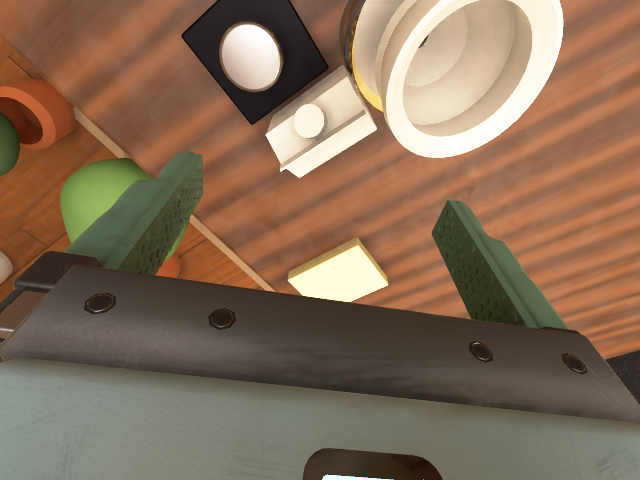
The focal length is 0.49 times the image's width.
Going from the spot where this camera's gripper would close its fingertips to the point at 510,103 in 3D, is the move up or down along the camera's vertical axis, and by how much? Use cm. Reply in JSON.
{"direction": "up", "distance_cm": 5.9}

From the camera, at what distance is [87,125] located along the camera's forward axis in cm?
112.2

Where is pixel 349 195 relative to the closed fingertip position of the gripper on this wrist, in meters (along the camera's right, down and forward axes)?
(0.038, -0.041, 0.301)

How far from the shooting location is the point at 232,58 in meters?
0.309

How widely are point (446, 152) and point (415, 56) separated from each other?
7.7cm

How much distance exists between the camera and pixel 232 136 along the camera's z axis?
1.317 feet

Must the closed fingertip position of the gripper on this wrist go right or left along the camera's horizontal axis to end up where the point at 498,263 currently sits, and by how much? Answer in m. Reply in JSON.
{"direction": "right", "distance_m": 0.060}

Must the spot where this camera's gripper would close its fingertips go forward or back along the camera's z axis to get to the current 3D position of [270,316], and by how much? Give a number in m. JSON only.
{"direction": "back", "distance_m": 0.090}

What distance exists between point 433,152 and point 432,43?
8.2 cm

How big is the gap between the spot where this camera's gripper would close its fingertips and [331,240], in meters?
0.350

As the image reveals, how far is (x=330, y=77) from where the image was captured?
345mm

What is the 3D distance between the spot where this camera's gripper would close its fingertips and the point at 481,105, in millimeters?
132

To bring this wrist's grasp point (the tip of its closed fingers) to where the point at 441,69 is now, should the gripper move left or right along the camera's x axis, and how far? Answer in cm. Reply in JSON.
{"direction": "right", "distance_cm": 8.0}

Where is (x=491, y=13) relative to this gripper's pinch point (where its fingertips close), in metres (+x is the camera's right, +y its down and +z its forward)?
(0.095, -0.109, 0.036)

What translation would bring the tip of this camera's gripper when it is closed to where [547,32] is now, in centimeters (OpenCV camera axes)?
(10.9, -8.2, 1.0)

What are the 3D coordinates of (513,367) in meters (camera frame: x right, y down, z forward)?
(0.037, 0.025, 0.063)

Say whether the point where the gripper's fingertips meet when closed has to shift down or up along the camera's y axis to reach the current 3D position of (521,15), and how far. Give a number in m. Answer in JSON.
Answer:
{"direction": "up", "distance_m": 0.096}

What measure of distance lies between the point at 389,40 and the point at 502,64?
79 mm

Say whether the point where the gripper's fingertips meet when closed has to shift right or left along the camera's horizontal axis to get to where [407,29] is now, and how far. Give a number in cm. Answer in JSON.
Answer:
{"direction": "right", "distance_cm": 3.8}

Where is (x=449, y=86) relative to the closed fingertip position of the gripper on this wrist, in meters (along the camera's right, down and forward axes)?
(0.085, -0.084, 0.071)
